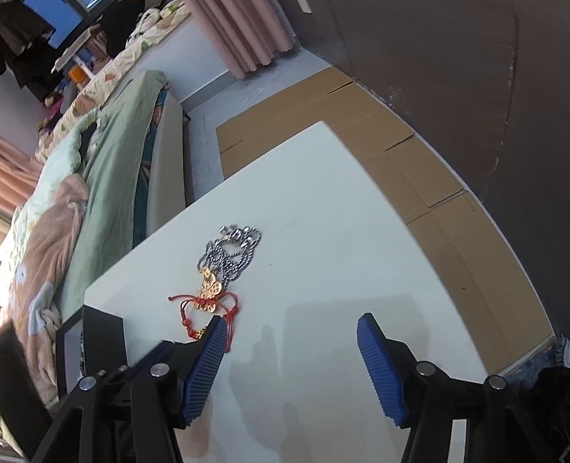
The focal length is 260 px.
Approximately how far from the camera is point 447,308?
14.0 centimetres

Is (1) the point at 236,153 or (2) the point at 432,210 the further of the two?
(1) the point at 236,153

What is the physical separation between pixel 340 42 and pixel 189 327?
1122mm

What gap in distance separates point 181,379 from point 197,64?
176.4cm

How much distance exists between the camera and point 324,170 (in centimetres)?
23.6

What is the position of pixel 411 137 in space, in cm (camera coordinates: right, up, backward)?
(41.0, 31.6, -76.0)

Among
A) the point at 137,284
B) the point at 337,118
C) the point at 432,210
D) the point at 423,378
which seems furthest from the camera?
the point at 337,118

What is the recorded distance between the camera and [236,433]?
0.160m

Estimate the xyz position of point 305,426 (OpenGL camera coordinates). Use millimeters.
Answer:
(13, -133, -145)

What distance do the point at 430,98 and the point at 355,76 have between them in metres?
0.523

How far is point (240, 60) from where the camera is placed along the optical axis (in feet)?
4.264

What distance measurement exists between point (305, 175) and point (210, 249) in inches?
4.59

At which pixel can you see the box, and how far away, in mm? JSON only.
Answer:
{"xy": [103, 341], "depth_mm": 225}

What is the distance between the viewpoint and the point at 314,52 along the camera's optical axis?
127.7cm

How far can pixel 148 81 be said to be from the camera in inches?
42.50

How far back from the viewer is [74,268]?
420 millimetres

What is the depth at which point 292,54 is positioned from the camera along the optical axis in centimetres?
141.5
